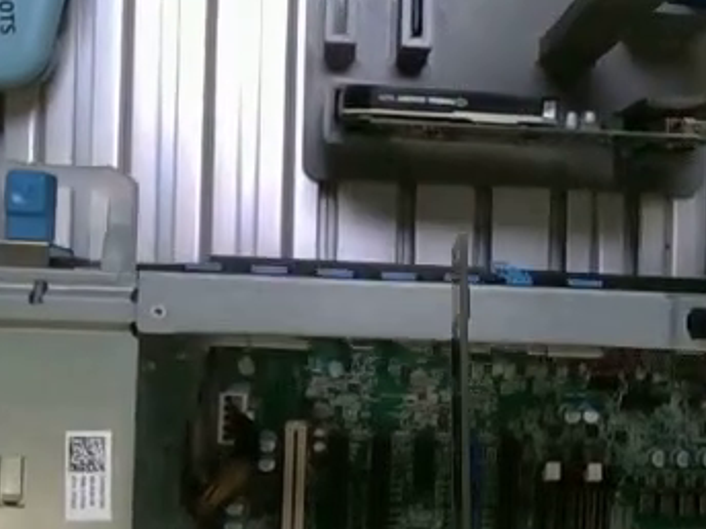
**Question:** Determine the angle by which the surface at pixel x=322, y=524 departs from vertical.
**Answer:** Approx. 86 degrees

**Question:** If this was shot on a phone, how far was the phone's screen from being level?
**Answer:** Approx. 6 degrees

